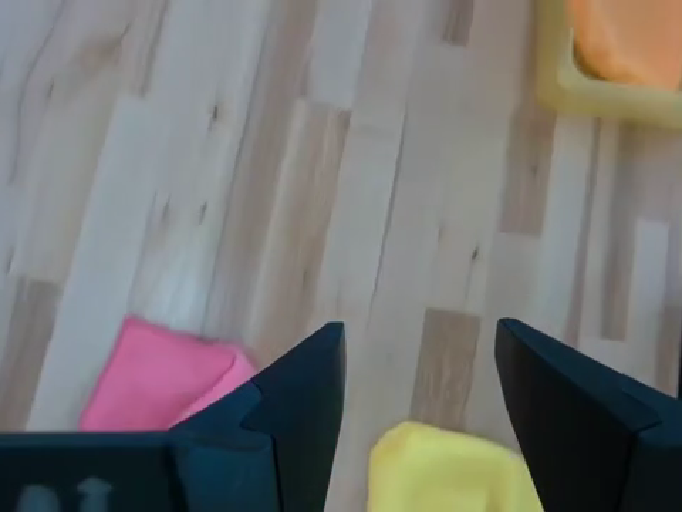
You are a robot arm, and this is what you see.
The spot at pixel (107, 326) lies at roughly 13 inches from the camera.
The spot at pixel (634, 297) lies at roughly 15 inches from the camera.
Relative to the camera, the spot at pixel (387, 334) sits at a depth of 14 inches.
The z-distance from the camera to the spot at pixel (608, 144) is 15 inches.
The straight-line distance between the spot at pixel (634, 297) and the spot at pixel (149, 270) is 15 inches.
